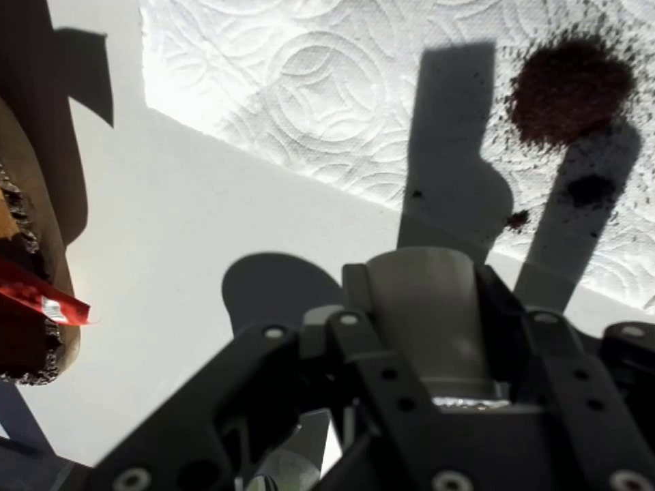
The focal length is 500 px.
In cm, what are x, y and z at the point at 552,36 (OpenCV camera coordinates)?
(8.7, -8.1, 19.4)

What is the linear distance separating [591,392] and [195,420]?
73mm

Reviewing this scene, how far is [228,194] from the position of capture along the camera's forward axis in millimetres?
281

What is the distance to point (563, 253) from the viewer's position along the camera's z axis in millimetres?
251

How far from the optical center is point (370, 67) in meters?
0.22

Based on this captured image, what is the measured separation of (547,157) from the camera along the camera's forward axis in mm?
224

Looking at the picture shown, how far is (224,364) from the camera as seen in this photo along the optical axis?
0.354 ft

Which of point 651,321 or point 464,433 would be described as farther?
point 651,321

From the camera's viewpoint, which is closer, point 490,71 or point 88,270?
point 490,71

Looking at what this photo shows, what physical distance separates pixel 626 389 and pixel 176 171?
0.779 ft

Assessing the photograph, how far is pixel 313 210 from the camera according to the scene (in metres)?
0.27

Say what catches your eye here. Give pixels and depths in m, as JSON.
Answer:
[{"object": "small pale cup", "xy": [430, 334], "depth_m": 0.140}, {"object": "white towel", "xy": [307, 116], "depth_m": 0.240}, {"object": "pale table", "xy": [205, 211], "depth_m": 0.294}]

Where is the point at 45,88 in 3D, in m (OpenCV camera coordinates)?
(-0.151, -0.084, 0.268)

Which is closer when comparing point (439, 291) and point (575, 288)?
point (439, 291)

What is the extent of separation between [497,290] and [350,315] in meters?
0.05

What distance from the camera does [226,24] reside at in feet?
0.71

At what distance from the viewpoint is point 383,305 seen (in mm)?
147

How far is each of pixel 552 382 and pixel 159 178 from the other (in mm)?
245
